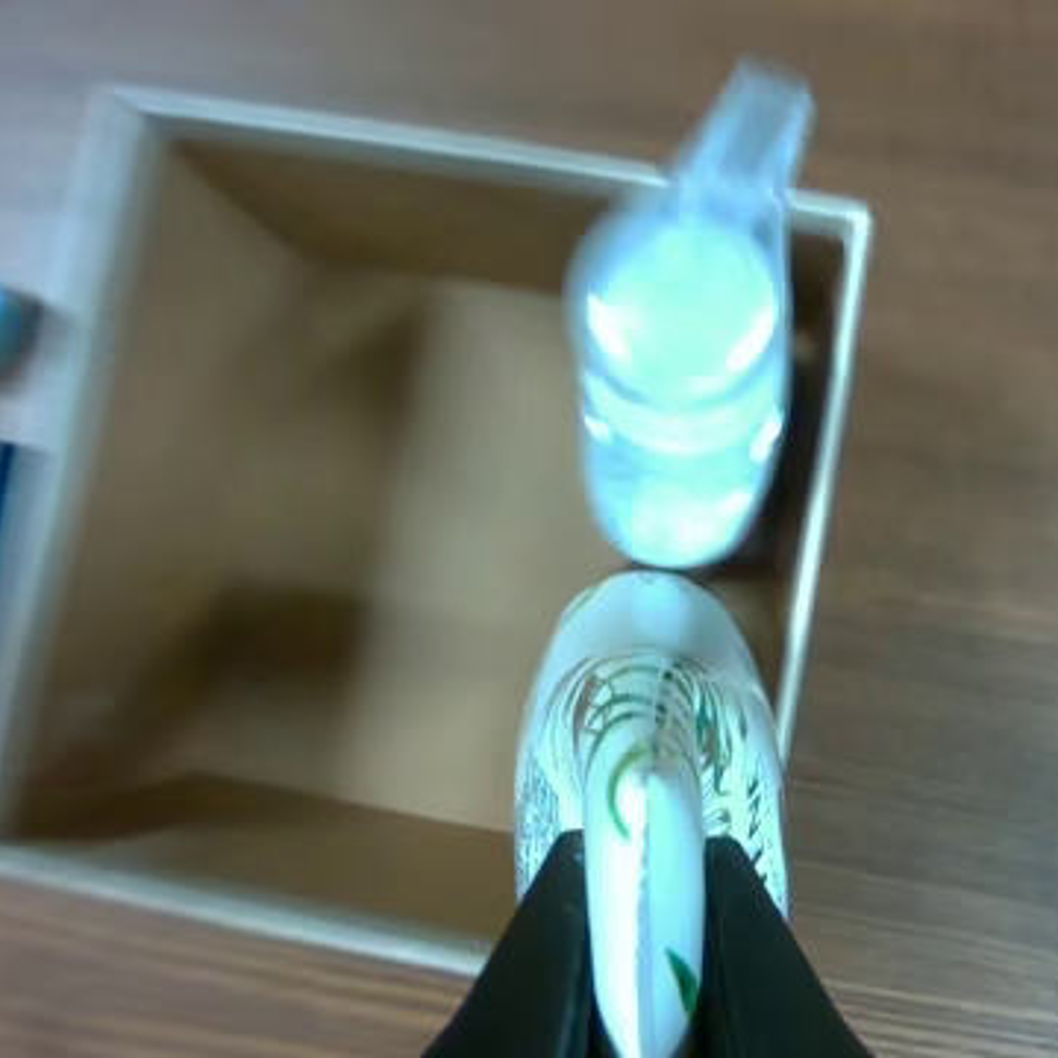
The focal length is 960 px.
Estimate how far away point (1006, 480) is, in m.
0.315
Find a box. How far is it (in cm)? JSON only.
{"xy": [304, 548], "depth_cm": 32.3}
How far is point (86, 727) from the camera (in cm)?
25.2
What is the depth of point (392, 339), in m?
0.327
